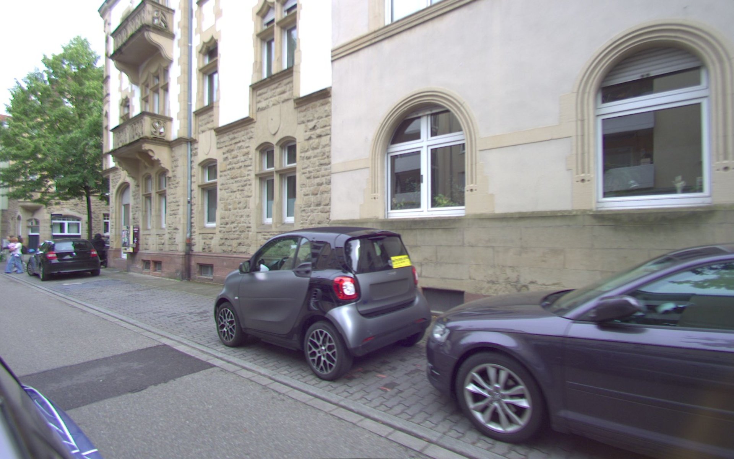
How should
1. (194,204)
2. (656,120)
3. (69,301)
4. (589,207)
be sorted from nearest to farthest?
(589,207) → (656,120) → (69,301) → (194,204)

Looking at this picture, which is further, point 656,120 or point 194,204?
point 194,204

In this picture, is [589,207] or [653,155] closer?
[589,207]

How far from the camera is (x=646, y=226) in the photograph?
15.3ft

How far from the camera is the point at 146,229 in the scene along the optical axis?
14.9m

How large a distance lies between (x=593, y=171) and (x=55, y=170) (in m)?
28.0

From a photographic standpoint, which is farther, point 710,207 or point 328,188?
point 328,188

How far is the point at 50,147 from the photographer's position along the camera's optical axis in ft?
73.8

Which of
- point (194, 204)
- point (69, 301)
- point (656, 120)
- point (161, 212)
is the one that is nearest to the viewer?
point (656, 120)

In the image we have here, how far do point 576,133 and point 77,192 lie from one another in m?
31.6

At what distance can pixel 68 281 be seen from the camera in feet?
41.7

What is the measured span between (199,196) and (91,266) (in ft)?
17.2

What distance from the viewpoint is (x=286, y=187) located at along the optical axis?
977 centimetres

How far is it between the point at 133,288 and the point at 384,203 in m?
7.70

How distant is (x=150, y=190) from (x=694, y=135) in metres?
16.5

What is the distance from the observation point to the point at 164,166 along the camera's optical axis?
12918 millimetres

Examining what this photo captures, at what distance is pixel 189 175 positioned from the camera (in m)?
12.6

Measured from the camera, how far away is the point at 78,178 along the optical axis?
75.1 feet

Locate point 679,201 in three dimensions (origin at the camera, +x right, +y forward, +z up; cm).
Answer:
(377, 451, 30)

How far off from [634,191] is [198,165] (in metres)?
11.7

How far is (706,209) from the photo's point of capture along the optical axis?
4329 mm

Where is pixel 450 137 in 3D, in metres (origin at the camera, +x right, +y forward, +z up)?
(1.58, 6.73, 1.55)

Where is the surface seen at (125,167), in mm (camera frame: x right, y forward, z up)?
(-9056, 14639, 2266)
